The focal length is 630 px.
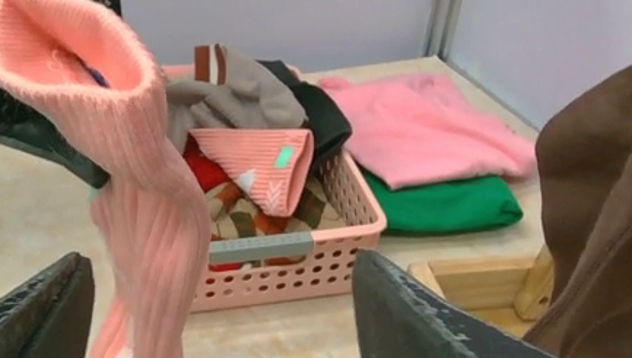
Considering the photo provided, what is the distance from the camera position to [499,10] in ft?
2.914

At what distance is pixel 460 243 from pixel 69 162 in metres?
0.489

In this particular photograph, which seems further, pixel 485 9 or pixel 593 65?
pixel 485 9

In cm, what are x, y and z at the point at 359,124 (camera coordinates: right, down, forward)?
(4.6, -6.0, 70.9)

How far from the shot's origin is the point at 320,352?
19.74 inches

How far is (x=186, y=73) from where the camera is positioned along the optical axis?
2.216ft

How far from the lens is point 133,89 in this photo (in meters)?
0.118

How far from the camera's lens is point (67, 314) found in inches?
4.70

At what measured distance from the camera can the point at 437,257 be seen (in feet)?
1.991

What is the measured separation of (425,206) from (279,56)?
0.385 metres

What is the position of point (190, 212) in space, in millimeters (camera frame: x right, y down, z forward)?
(-28, 8, 140)

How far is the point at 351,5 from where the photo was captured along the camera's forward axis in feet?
3.005

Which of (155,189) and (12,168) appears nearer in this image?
(155,189)

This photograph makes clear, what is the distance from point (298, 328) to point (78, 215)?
24.8 centimetres

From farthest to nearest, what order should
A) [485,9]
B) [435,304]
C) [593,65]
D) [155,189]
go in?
[485,9] > [593,65] > [155,189] > [435,304]

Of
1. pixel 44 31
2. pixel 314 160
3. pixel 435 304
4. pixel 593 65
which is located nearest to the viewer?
pixel 435 304

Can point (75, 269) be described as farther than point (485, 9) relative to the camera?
No

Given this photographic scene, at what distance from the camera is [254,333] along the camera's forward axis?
50.7cm

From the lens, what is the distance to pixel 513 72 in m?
0.884

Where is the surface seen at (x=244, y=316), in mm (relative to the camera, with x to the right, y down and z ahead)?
(-60, 114, 521)

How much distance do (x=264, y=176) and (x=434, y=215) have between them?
0.575ft

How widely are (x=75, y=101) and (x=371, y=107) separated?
628 mm

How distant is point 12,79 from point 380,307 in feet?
0.315
